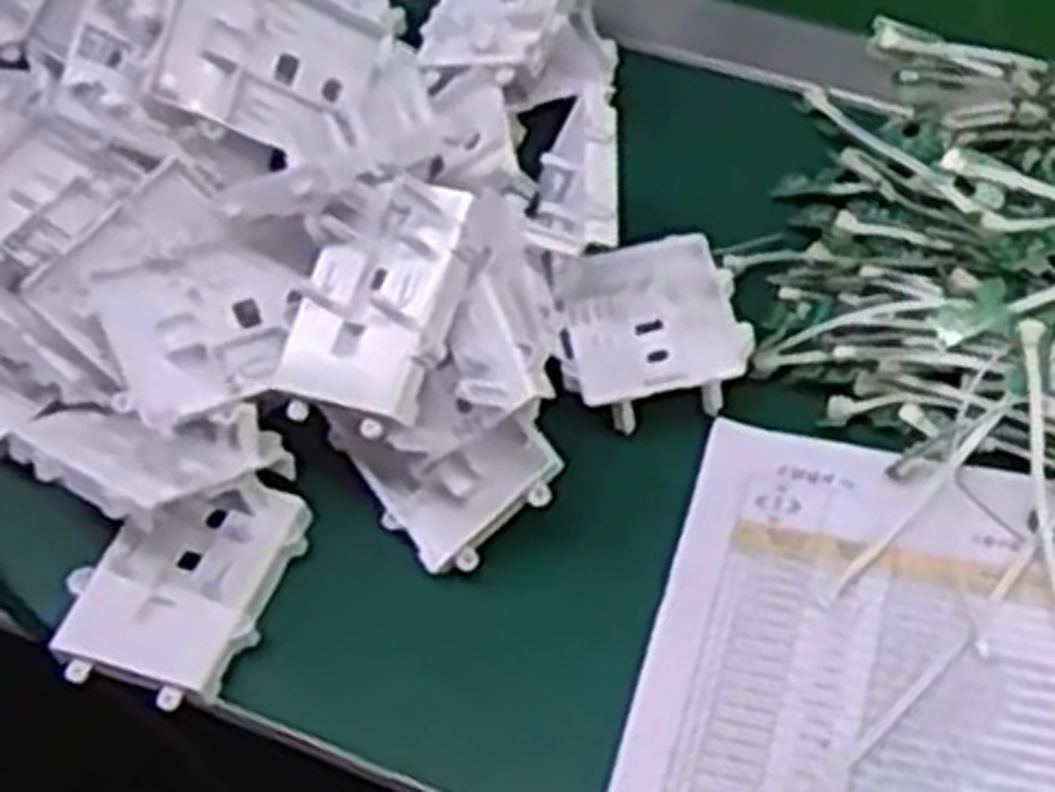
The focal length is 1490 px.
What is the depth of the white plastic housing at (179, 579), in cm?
53.1
